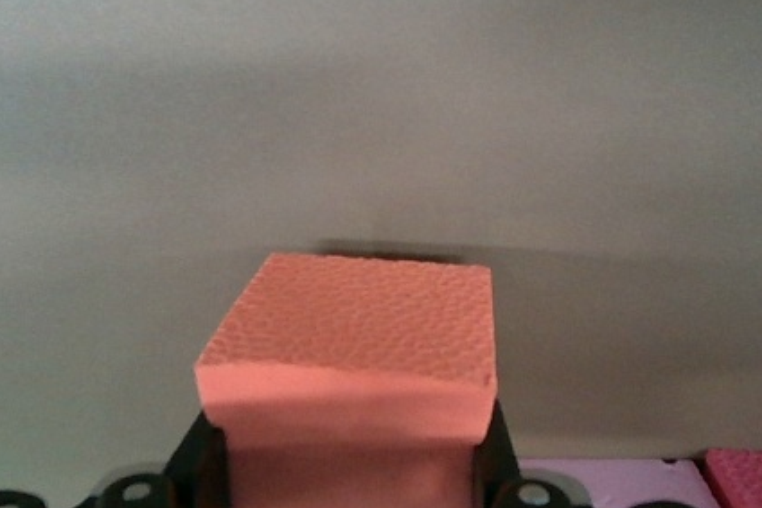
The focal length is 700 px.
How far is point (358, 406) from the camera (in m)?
0.130
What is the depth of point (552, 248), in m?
0.196
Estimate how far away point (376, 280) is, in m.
0.165
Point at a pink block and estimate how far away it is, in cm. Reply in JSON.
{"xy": [345, 376], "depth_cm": 12.9}
